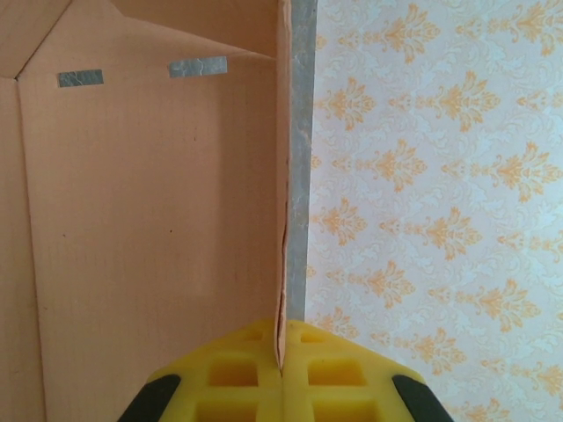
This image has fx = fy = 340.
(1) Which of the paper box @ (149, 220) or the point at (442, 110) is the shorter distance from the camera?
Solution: the paper box @ (149, 220)
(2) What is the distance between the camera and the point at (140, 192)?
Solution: 11.4 cm
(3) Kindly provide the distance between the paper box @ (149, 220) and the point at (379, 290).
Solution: 36.3 cm
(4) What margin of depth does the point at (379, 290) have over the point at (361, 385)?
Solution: 35.8 cm
